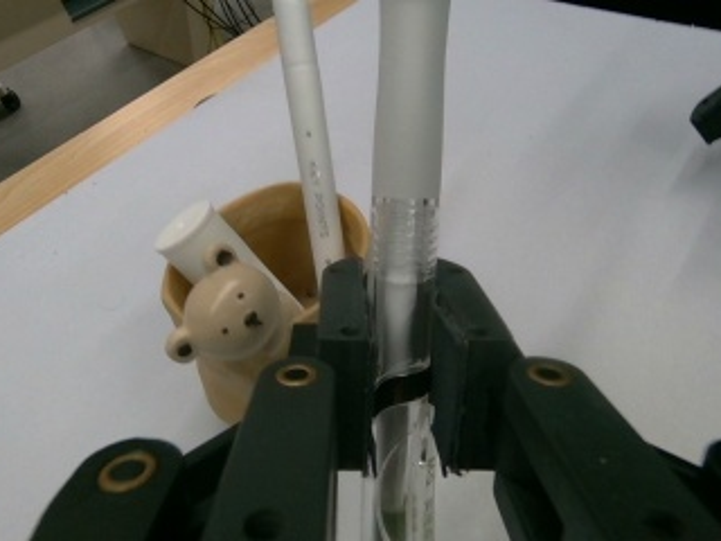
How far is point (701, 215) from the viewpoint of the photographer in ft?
0.878

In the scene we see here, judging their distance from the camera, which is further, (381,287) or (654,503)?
(381,287)

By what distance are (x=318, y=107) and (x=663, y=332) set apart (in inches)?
7.21

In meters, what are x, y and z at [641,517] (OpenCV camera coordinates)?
(0.027, 0.024, 0.048)

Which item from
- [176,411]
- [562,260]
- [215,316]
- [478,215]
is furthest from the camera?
[478,215]

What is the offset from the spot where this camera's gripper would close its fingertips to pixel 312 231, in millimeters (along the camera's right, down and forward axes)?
(-24, -21, 70)

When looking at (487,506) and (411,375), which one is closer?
(411,375)

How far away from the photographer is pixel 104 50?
1848 mm

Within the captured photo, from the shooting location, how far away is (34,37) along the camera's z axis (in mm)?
1165

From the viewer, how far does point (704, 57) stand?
0.361 metres

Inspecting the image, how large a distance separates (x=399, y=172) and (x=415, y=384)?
0.037m

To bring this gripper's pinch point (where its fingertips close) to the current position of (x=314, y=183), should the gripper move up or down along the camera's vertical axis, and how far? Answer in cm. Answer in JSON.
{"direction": "up", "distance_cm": 3.8}

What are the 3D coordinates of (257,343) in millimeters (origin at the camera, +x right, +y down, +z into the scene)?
(-29, 21, 137)

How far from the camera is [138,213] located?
31.0 centimetres

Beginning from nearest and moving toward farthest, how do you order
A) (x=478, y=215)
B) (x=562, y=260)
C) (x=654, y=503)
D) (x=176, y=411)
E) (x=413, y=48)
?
1. (x=654, y=503)
2. (x=413, y=48)
3. (x=176, y=411)
4. (x=562, y=260)
5. (x=478, y=215)

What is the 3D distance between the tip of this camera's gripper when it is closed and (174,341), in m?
0.062

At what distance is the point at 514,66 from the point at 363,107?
0.400 ft

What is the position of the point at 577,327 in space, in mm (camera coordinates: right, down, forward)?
(101, 27, 231)

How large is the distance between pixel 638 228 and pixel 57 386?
1.021 ft

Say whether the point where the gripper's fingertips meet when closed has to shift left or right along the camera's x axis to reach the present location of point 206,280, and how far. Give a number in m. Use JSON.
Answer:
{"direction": "left", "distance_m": 0.049}

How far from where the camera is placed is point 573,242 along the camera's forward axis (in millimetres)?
264

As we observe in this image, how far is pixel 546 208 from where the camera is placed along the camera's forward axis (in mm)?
281

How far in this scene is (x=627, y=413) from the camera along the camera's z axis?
0.671 feet

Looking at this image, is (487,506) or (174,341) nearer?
(174,341)

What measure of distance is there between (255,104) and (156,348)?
21.7 cm

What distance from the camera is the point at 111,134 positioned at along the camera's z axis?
411 mm

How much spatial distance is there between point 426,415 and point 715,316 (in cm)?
20.8
